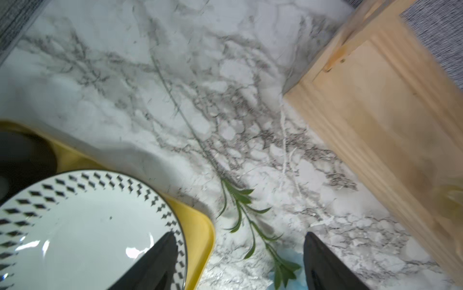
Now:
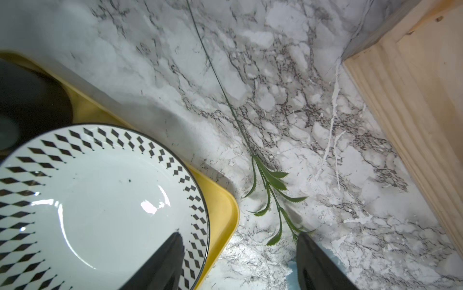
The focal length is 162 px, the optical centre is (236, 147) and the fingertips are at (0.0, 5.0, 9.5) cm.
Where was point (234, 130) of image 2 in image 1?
[204, 159]
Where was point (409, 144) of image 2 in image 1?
[345, 151]
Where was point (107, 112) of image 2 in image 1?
[89, 159]
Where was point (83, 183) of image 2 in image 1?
[65, 227]
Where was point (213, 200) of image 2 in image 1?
[189, 224]
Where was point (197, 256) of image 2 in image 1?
[177, 279]
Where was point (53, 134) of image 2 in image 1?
[40, 183]
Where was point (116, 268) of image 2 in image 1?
out of view
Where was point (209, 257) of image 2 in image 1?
[191, 282]
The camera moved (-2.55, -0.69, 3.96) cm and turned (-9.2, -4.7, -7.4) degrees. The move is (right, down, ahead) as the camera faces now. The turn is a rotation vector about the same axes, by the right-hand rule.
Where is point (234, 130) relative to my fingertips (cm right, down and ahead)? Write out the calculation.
Same point in image 1: (204, 159)
Lens distortion: small
With the camera's turn undone = (204, 159) rotated by (9.2, 4.7, 7.4) degrees = (218, 130)
Disparity in x = 218 − 234 = -16 px
Pixels from centre = 218 − 236 = -18 px
Depth = (focal length × move right − pixels from centre × move ahead) ÷ disparity = (162 × (-2.55) − (-18) × 3.96) ÷ (-16) = (-413.1 − (-71.28)) ÷ (-16) = -341.82 ÷ (-16) = 21.4 cm
Right of the camera ≈ -0.2 cm
Down from the camera ≈ -2.1 cm
Offset = (right, down, depth) − fingertips = (-0.2, -2.1, 21.4) − (0.0, 5.0, 9.5) = (-0.2, -7.1, 11.9) cm
Between the fingers? no
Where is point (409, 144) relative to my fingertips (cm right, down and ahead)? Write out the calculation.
Same point in image 1: (345, 151)
Lens distortion: small
With the camera's turn undone = (345, 151) rotated by (9.2, 4.7, 7.4) degrees = (366, 140)
Disparity in x = 366 − 409 = -43 px
Pixels from centre = 366 − 236 = 130 px
Depth = (focal length × move right − pixels from centre × move ahead) ÷ disparity = (162 × (-2.55) − 130 × 3.96) ÷ (-43) = (-413.1 − 514.8) ÷ (-43) = -927.9 ÷ (-43) = 21.6 cm
Right of the camera = (x − centre x) × depth ÷ focal length = (409 − 236) × 21.6 ÷ 162 = 23.1 cm
Down from the camera = (y − centre y) × depth ÷ focal length = (144 − 147) × 21.6 ÷ 162 = -0.4 cm
Offset = (right, down, depth) − fingertips = (23.1, -0.4, 21.6) − (0.0, 5.0, 9.5) = (23.1, -5.4, 12.1) cm
Between the fingers? no
